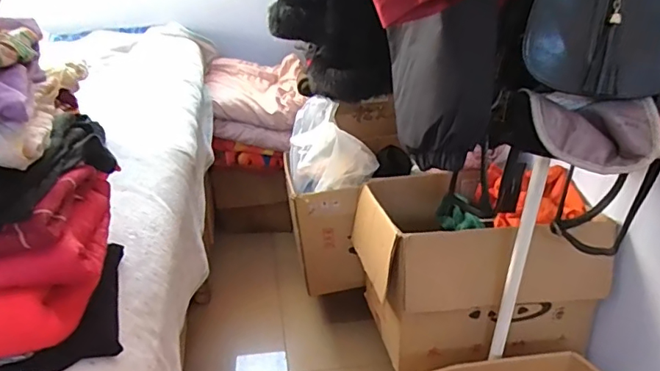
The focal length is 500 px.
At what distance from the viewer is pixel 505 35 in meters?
0.656

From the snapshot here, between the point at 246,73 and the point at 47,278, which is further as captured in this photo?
the point at 246,73

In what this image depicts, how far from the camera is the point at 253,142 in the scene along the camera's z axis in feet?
4.790

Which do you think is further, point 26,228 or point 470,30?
point 470,30

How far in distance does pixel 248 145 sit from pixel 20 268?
1.104 meters

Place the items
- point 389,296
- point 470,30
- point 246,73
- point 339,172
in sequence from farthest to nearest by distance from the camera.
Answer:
point 246,73
point 339,172
point 389,296
point 470,30

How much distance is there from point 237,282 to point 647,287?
1202mm

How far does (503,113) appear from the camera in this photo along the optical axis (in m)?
0.672

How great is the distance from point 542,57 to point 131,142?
2.026 ft

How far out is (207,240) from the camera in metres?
1.427

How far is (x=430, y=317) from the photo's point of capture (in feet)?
2.959

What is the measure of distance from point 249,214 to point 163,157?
2.747 feet

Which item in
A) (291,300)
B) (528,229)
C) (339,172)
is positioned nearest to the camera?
(528,229)

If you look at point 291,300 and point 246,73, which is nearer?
point 291,300

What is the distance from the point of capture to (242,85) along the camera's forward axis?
1553mm

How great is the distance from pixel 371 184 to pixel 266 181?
0.544m

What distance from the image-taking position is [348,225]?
1.136 meters

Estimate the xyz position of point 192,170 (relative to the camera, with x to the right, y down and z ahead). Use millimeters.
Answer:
(-242, -26, 877)

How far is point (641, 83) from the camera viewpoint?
0.597 metres

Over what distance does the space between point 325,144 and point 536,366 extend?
606 millimetres

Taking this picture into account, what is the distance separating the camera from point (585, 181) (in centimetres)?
95.6

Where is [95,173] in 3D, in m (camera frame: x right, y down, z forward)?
(-0.231, -0.011, 0.490)

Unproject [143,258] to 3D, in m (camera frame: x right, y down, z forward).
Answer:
(-0.217, 0.085, 0.574)
